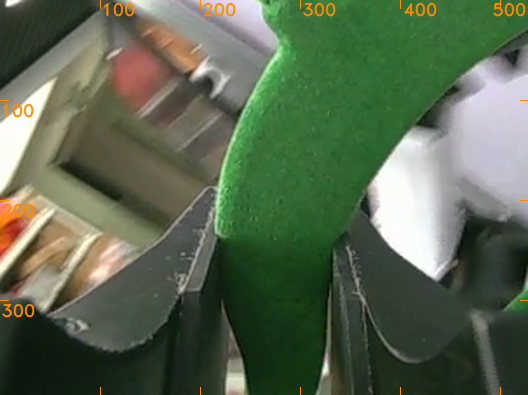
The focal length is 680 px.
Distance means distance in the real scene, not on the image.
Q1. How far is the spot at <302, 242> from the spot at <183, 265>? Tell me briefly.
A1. About 0.022 m, straight-line.

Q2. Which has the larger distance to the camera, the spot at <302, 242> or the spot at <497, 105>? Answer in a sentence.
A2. The spot at <497, 105> is more distant.

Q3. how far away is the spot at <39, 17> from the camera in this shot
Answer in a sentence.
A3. The spot at <39, 17> sits about 4.776 m away.

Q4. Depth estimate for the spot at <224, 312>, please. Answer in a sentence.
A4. The spot at <224, 312> sits about 0.124 m away.

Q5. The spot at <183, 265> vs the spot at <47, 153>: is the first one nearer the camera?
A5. Yes

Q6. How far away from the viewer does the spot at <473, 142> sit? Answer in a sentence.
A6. The depth is 0.770 m.

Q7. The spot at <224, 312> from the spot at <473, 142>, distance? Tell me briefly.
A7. ~0.696 m

